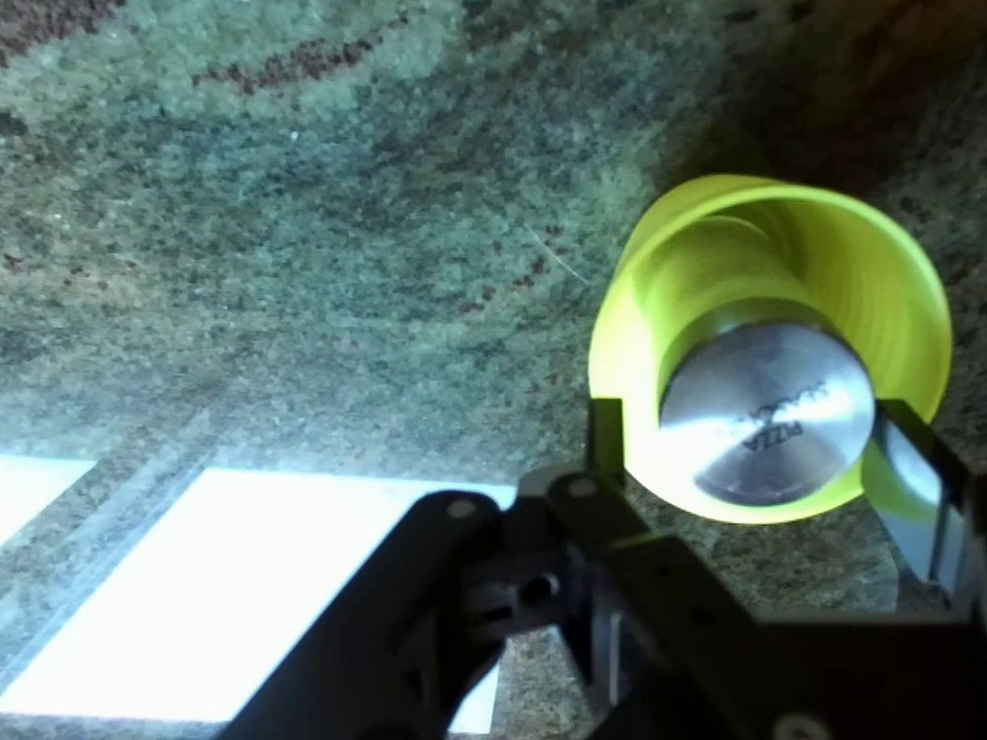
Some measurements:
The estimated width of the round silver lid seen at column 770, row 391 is 4 centimeters.
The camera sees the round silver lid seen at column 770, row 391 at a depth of 15 centimeters.
